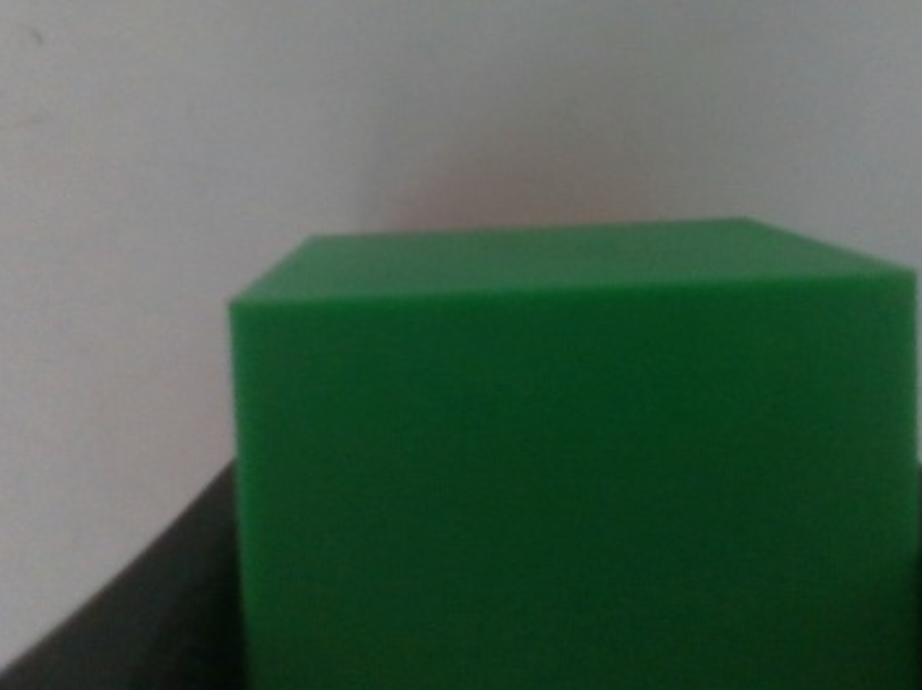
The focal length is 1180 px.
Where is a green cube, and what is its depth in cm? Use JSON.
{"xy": [575, 450], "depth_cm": 10.4}
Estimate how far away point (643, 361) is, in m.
0.10
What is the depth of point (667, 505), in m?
0.10
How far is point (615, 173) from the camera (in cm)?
19.0
